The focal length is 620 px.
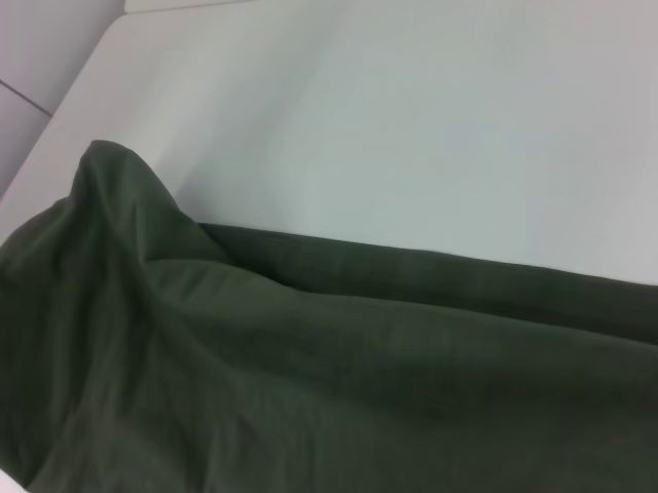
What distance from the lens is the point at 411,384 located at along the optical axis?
12.61 inches

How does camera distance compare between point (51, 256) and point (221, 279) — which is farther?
point (51, 256)

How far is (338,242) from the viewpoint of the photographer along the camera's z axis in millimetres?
402

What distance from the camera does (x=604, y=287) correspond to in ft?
0.961

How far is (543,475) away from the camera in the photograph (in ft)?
0.893

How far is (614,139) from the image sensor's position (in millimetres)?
323

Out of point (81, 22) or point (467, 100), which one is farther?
point (81, 22)

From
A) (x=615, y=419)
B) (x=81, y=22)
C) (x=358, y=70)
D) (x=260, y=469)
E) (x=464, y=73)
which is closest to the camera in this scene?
(x=615, y=419)

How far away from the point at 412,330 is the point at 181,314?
170 mm

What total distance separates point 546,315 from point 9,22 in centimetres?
73.5

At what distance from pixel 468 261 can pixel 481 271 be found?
1.1 cm

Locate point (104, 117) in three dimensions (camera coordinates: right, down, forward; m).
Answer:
(-0.258, -0.147, 0.701)

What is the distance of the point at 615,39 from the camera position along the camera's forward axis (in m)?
0.349

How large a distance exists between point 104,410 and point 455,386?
25.3cm

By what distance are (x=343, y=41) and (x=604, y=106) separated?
22.8 cm

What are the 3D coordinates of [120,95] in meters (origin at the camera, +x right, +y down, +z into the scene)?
(-0.240, -0.173, 0.703)

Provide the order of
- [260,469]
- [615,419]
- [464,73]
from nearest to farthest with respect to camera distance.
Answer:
[615,419] < [260,469] < [464,73]

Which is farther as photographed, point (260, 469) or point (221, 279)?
point (221, 279)

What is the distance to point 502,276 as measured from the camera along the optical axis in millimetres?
325

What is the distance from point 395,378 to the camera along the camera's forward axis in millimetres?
325

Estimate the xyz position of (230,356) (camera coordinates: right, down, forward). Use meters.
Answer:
(-0.066, 0.068, 0.392)

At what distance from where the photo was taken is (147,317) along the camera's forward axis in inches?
17.71

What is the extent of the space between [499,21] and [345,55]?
12.6cm
